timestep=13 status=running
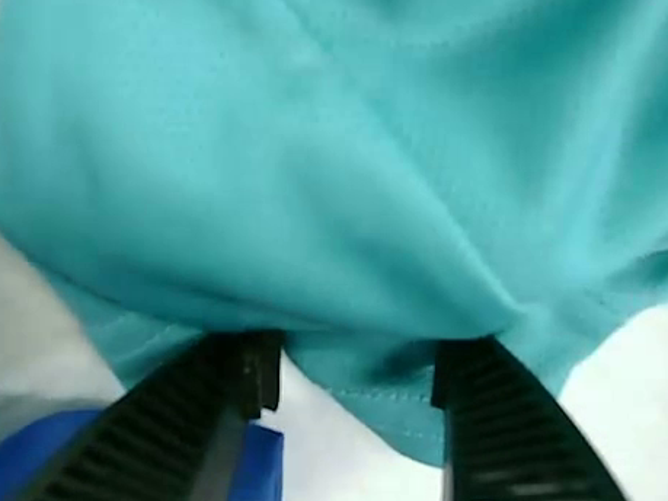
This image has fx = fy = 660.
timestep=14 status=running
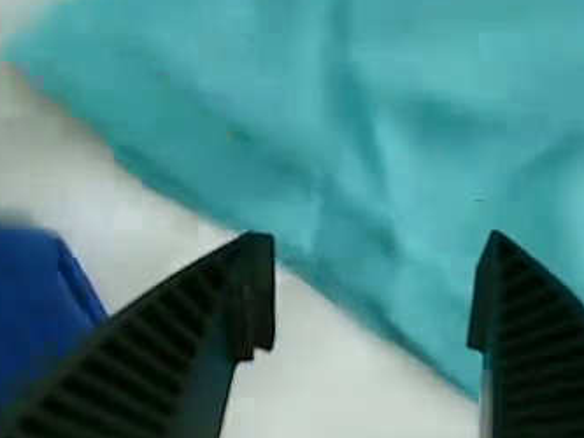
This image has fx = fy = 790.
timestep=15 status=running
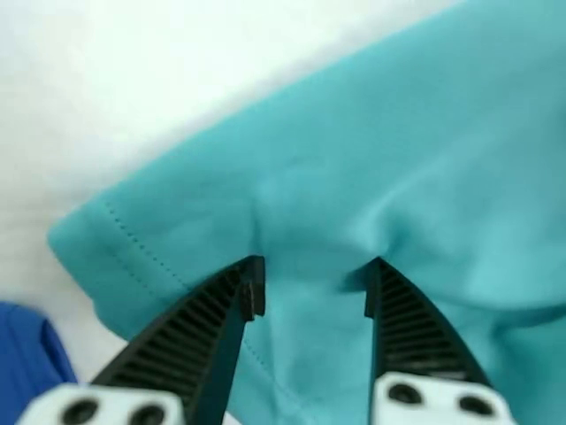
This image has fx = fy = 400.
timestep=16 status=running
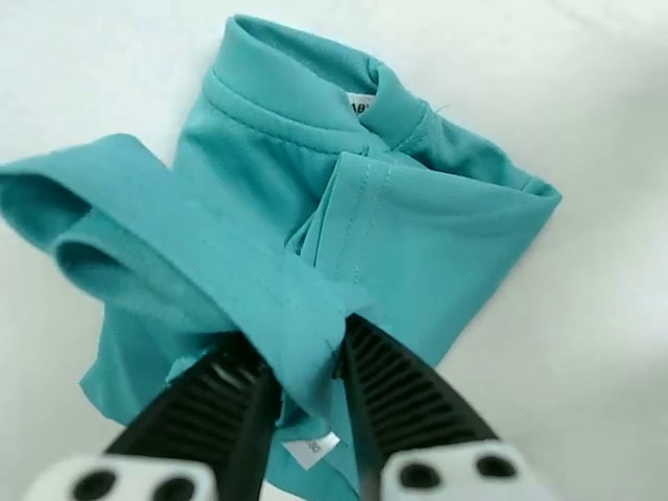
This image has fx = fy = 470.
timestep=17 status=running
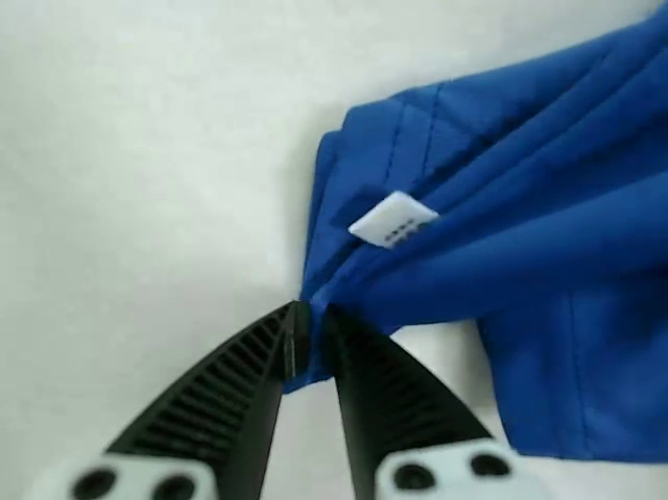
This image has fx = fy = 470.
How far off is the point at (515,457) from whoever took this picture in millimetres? 75 mm
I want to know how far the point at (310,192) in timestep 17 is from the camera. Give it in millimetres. 121 mm
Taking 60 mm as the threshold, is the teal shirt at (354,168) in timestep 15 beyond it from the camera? Yes
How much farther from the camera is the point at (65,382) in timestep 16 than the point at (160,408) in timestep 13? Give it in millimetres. 127 mm
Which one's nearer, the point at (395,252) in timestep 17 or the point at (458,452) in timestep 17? The point at (458,452) in timestep 17
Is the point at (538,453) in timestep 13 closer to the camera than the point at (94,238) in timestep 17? Yes
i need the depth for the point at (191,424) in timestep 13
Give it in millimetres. 98 mm
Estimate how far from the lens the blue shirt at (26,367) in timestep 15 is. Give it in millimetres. 120 mm
